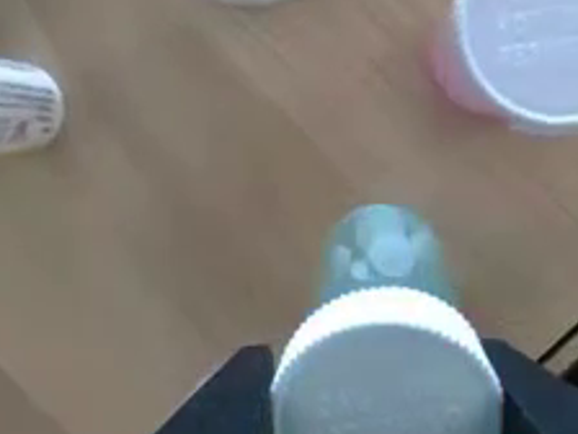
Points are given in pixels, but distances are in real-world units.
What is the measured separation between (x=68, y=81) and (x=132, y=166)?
0.84 inches

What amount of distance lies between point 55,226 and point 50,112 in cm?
2.6

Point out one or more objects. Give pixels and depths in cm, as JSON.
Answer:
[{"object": "white-capped bottle", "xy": [388, 412], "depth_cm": 8.8}]

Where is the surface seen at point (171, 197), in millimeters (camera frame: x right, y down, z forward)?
(-24, -4, 170)

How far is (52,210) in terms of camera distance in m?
0.172

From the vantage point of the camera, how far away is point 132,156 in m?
0.170

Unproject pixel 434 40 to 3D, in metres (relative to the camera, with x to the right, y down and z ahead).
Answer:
(0.028, -0.034, 0.161)

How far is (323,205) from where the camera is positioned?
168mm

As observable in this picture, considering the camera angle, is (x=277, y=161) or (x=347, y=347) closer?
(x=347, y=347)

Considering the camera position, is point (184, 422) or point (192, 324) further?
point (192, 324)

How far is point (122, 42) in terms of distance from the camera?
16.8 cm

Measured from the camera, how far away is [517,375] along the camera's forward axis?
9.4cm

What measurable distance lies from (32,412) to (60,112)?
206 millimetres

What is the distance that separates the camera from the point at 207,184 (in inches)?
6.67

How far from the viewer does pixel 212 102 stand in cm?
16.8

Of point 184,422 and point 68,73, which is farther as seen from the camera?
point 68,73

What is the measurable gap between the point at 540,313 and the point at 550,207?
0.021 metres

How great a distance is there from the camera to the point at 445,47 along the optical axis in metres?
0.157
